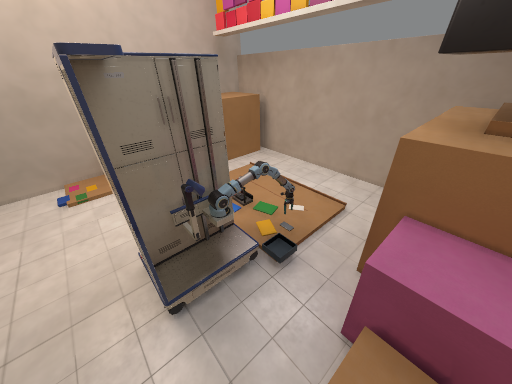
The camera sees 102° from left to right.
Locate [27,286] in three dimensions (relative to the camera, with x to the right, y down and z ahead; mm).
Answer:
(-1740, 720, 1577)

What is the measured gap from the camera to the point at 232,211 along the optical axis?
1483 millimetres

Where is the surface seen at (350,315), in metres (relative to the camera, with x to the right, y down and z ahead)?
(0.513, 0.670, 1.124)

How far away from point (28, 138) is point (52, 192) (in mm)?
728

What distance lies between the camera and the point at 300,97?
315.6 centimetres

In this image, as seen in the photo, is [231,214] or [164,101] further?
[231,214]

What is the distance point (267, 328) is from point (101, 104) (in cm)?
151.0

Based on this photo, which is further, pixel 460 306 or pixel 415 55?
pixel 415 55

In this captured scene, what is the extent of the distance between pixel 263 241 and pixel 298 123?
2.247 meters

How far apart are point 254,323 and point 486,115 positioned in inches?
84.50

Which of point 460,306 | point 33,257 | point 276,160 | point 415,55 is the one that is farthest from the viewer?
point 276,160

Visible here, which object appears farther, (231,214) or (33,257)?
(33,257)

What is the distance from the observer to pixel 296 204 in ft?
7.665

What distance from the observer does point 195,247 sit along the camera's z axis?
1.660 metres

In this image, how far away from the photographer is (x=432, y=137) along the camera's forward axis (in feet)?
3.500

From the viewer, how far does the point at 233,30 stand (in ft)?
9.725

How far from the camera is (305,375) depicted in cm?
107.8

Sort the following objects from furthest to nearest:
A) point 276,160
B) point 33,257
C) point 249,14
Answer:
point 276,160, point 249,14, point 33,257

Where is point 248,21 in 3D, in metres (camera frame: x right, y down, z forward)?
(-0.101, -2.296, 2.789)

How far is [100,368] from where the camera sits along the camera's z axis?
112.7 centimetres

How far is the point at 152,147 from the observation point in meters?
1.178

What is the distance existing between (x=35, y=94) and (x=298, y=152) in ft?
11.580

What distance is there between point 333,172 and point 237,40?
2.945 meters
